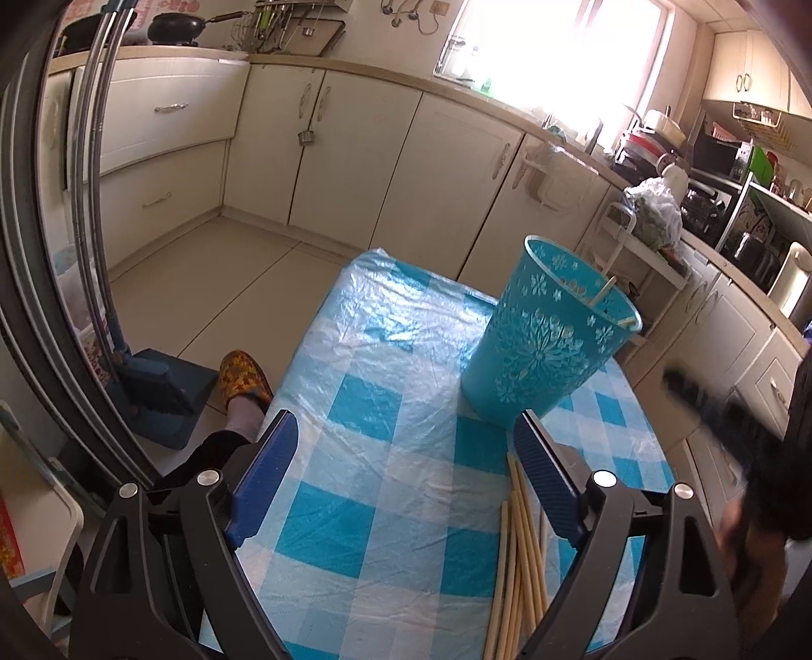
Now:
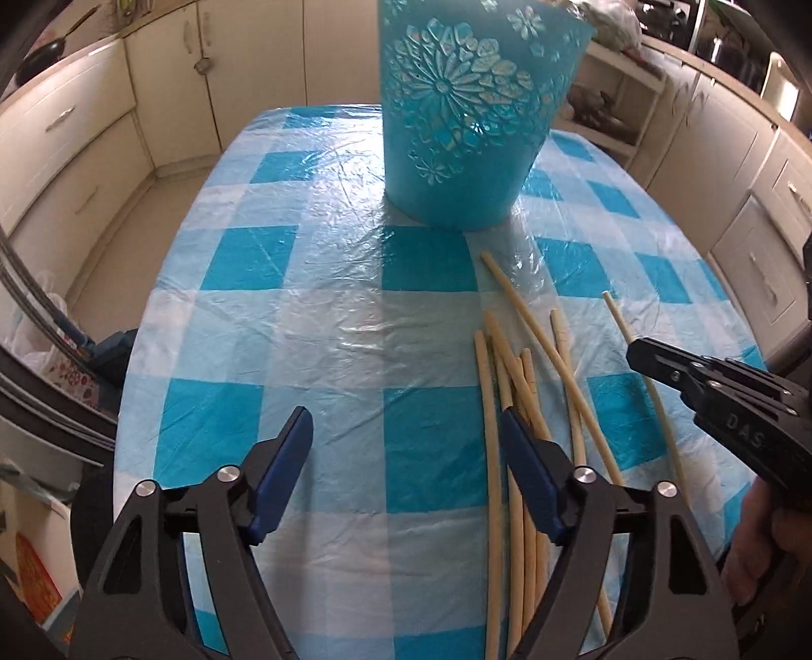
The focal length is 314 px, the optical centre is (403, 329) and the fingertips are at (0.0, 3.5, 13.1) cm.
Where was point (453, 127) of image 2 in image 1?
[533, 378]
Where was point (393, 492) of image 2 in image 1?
[444, 583]
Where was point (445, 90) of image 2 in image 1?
[539, 358]
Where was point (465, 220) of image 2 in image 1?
[509, 422]
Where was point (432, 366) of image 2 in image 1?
[475, 518]
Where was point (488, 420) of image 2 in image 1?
[501, 554]
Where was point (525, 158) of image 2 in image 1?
[563, 398]
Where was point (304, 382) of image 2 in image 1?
[401, 512]
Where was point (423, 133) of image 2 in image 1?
[512, 373]
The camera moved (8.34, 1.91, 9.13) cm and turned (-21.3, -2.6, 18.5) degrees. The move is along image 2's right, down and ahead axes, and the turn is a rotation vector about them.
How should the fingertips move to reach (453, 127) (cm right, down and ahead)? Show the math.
Match in image 1: (533, 378)
Lens distortion: too large to triangulate
Depth by eye ≈ 13.5 cm
Right of the camera ≈ 2.6 cm
Down from the camera ≈ -10.4 cm
Offset = (right, down, depth) − fingertips = (2.6, -10.4, 13.5) − (0.0, 3.5, 13.1) = (2.6, -13.9, 0.4) cm
Is that point where the fingertips would close? no
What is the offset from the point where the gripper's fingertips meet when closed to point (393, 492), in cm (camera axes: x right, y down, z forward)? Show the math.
Match in image 1: (444, 583)
Lens distortion: too large to triangulate
Depth by eye ≈ 11.5 cm
Right of the camera ≈ -0.4 cm
Down from the camera ≈ 6.6 cm
Offset = (right, down, depth) − fingertips = (-0.4, 6.6, 11.5) − (0.0, 3.5, 13.1) = (-0.4, 3.1, -1.6) cm
Is that point where the fingertips would close? no
